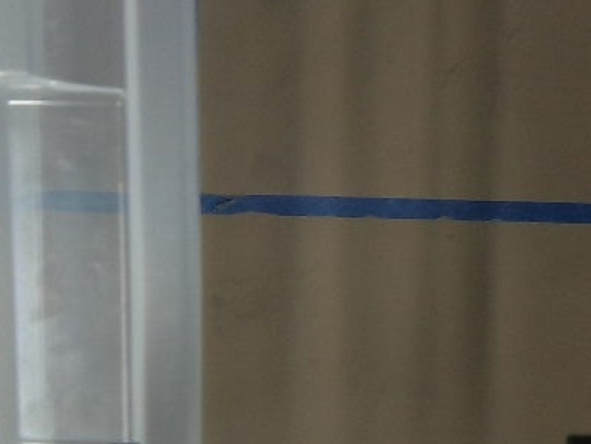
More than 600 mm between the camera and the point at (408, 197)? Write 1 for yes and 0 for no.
0

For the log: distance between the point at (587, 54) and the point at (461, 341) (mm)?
about 151 mm

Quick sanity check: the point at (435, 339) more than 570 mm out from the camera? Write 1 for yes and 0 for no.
0

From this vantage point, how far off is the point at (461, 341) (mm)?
about 344 mm

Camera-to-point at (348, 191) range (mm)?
about 333 mm

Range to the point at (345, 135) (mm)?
about 329 mm

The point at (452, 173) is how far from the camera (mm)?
about 332 mm

